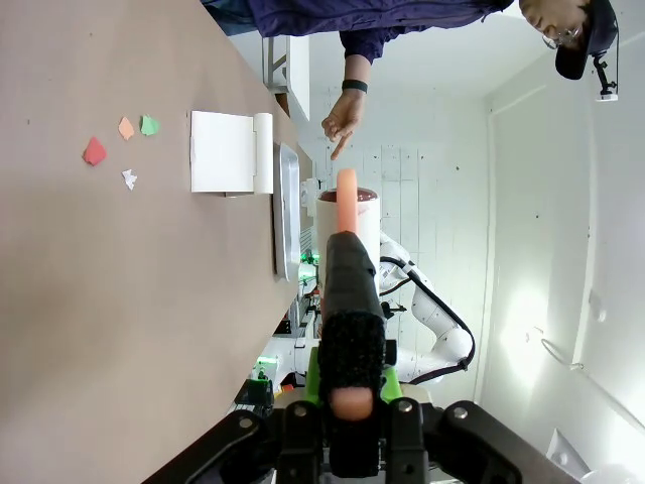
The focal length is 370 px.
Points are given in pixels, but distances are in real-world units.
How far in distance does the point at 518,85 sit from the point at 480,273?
2055 millimetres

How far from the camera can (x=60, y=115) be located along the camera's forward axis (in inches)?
7.60

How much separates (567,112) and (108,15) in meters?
2.854

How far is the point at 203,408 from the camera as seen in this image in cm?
42.9

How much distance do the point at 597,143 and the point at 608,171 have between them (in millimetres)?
220

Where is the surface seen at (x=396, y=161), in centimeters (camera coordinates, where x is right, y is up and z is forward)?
(79.5, 91.9, 380.5)

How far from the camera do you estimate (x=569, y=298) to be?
2.174 meters

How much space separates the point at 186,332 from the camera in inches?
15.95

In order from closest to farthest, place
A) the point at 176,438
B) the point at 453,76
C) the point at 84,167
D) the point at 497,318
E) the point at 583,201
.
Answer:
the point at 84,167 → the point at 176,438 → the point at 583,201 → the point at 453,76 → the point at 497,318

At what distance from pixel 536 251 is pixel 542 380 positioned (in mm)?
1076

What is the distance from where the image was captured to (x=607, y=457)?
142.9 centimetres

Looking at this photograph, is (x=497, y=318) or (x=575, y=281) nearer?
(x=575, y=281)

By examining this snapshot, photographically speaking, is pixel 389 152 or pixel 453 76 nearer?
pixel 453 76

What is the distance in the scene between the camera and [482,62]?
279.6 cm

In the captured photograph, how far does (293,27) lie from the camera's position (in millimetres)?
694

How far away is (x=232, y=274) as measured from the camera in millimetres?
577

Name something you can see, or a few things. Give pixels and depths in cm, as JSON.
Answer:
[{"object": "lint roller", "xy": [348, 216], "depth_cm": 16.9}]

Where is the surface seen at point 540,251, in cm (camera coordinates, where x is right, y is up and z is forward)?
(180.0, -3.3, 265.6)
